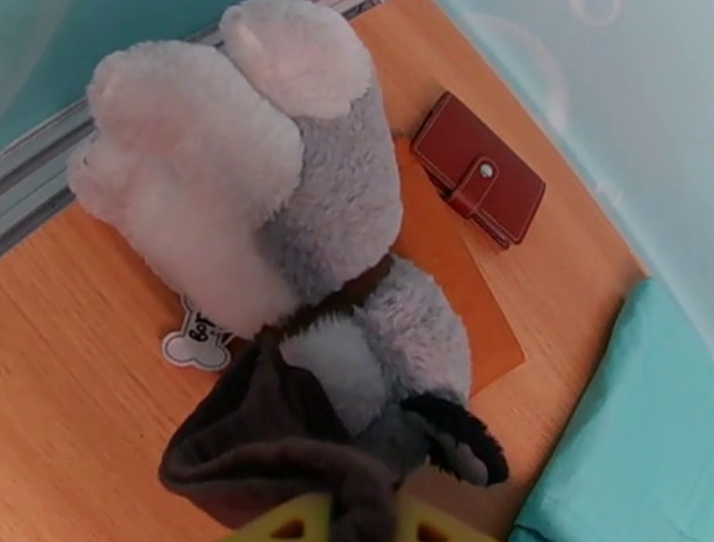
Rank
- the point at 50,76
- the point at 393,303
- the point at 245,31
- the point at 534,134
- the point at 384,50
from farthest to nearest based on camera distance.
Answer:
1. the point at 534,134
2. the point at 384,50
3. the point at 50,76
4. the point at 393,303
5. the point at 245,31

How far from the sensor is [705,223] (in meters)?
0.526

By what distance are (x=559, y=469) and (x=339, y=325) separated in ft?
0.733

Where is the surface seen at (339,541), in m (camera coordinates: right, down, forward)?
(-0.002, 0.036, 0.076)

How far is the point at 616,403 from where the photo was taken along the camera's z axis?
417mm

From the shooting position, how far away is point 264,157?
0.231 meters

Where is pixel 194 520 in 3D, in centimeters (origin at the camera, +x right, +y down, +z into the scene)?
(-8.0, 12.4, 27.8)

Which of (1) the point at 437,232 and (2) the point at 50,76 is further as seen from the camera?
(1) the point at 437,232

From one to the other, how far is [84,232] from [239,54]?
128 millimetres

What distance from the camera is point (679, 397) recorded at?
46.2 cm

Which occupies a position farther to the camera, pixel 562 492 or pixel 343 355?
pixel 562 492

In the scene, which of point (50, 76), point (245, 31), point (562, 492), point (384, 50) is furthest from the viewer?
point (384, 50)

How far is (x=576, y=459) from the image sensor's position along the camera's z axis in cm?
38.8

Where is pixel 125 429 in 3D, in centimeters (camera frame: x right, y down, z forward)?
(-11.2, 7.8, 27.6)

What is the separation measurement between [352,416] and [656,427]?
31.2 centimetres

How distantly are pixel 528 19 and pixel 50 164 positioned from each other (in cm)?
42.0

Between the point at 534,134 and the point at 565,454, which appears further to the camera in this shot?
the point at 534,134

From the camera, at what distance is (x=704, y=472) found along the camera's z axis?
46.1cm

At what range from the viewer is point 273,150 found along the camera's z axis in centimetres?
23.2

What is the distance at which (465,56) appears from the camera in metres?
0.499

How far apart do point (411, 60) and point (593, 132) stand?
0.669 ft

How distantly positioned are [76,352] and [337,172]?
15.4 cm

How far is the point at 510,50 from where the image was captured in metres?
0.542
